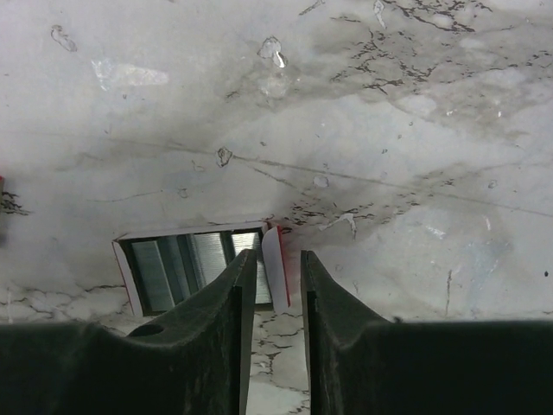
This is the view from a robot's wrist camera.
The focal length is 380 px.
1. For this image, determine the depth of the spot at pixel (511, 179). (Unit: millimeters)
I'd estimate 139mm.
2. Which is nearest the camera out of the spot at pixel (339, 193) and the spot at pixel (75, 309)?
Going with the spot at pixel (339, 193).
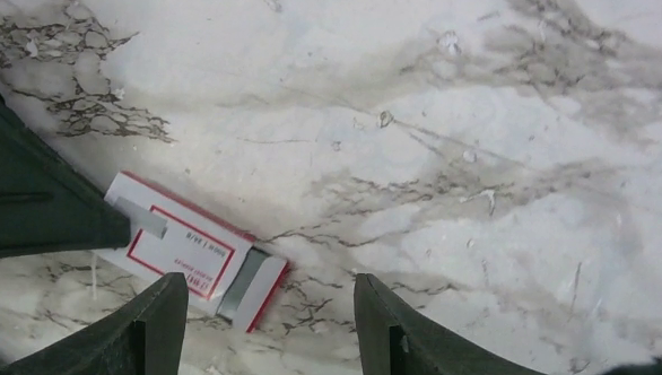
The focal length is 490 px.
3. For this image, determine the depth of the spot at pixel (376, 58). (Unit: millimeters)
I'd estimate 234mm.
